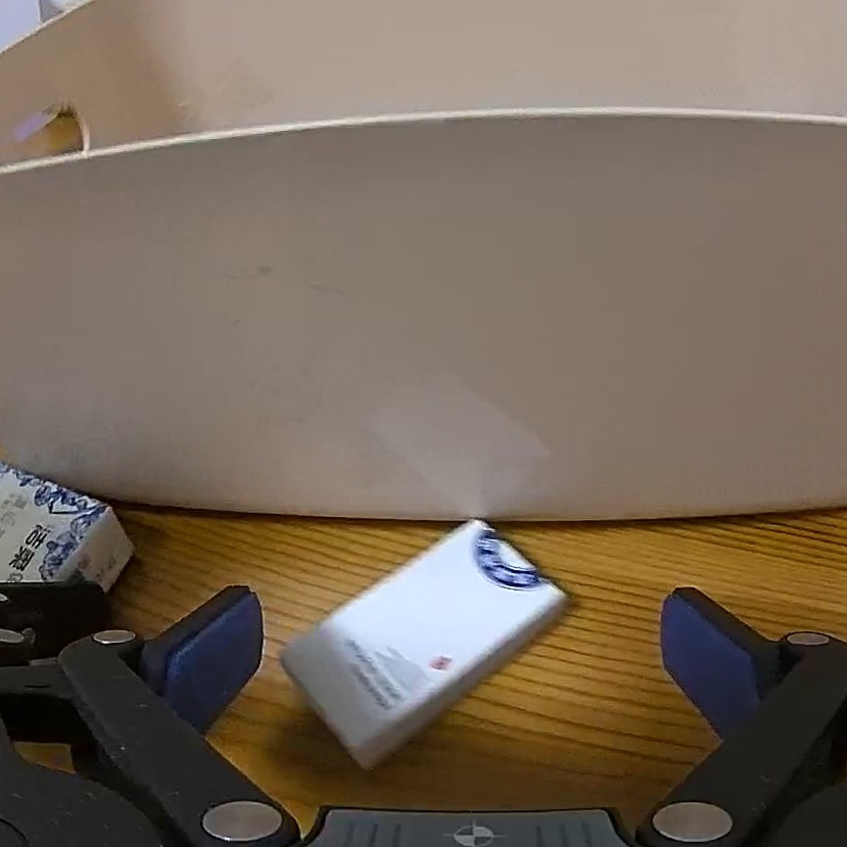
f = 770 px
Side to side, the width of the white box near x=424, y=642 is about 3.2 cm.
